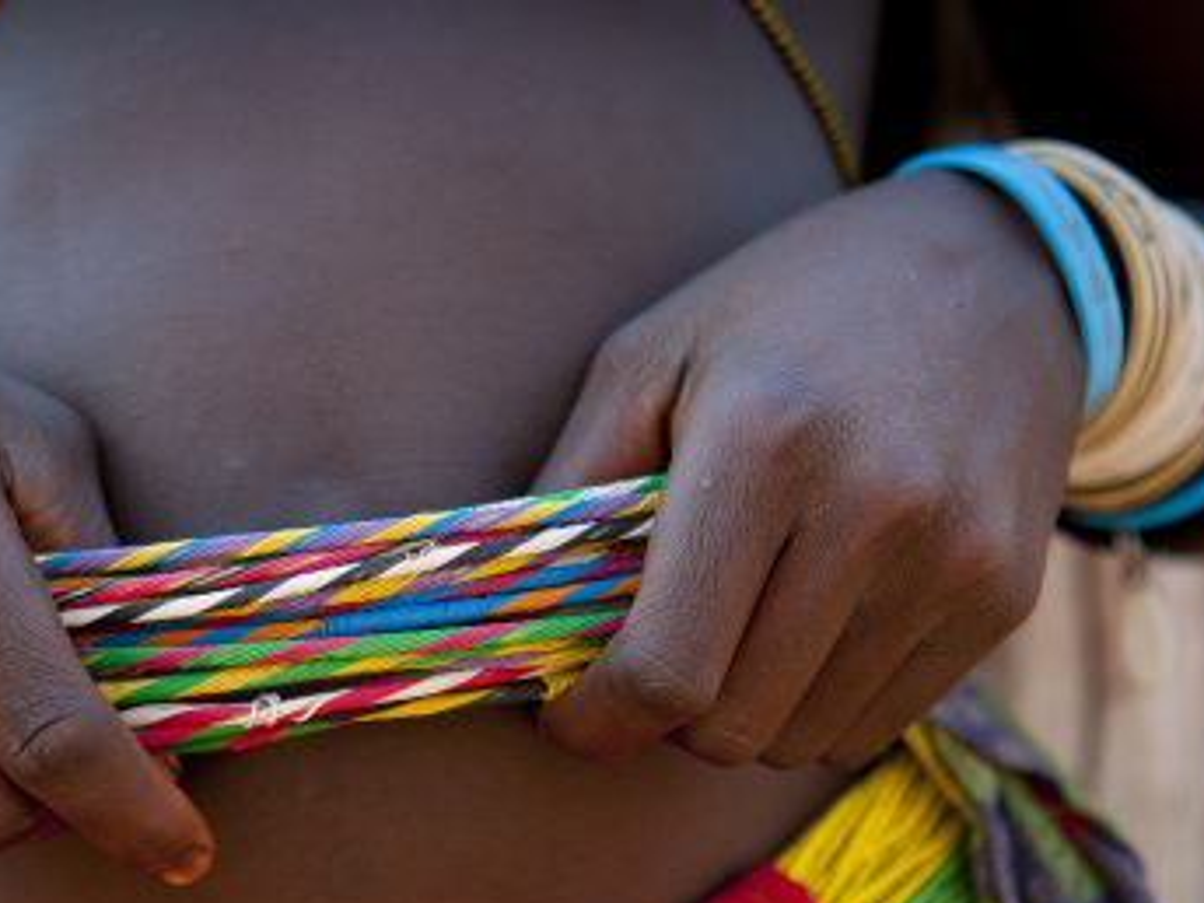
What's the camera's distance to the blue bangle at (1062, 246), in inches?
It's about 14.3 inches away.
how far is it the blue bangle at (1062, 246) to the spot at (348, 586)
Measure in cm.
Estimated: 14.7 centimeters.
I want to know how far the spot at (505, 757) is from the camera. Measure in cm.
Estimated at 36.6 centimeters.
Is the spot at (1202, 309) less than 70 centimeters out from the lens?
yes
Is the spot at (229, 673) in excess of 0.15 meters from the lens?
yes
